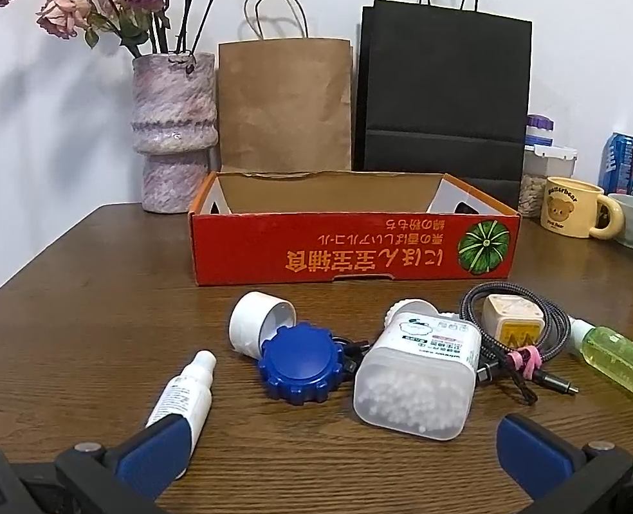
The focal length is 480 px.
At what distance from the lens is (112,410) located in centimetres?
27.3

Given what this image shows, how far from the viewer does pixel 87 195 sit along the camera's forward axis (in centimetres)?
80.4

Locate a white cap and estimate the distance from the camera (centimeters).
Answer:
(258, 321), 31.1 centimeters

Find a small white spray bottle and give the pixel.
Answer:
(184, 392)

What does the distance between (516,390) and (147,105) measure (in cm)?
59.9

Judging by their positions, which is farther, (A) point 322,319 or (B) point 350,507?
(A) point 322,319

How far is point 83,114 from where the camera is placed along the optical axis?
2.473ft

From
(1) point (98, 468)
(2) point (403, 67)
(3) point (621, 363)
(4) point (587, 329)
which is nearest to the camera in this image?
(1) point (98, 468)

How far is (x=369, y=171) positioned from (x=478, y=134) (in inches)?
7.27

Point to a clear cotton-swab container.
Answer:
(416,379)

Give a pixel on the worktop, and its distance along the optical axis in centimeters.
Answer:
(46,321), 38.1 centimeters

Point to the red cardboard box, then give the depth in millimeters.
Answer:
(355, 257), 459 millimeters

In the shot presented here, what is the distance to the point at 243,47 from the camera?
2.289 feet

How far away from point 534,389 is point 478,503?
0.389ft

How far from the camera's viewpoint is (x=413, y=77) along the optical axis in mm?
661

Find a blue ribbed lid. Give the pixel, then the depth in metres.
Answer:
(302,363), 0.286 metres

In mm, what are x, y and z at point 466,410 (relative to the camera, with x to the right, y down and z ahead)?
(82, 84, 246)

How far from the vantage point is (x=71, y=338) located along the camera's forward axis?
1.164 feet

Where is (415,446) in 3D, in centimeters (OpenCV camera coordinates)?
(5.4, 10.5, 24.9)

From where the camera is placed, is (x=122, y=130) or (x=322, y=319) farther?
(x=122, y=130)

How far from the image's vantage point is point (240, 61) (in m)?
0.703

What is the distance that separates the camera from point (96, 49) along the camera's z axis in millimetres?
717

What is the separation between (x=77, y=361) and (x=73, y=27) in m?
0.447
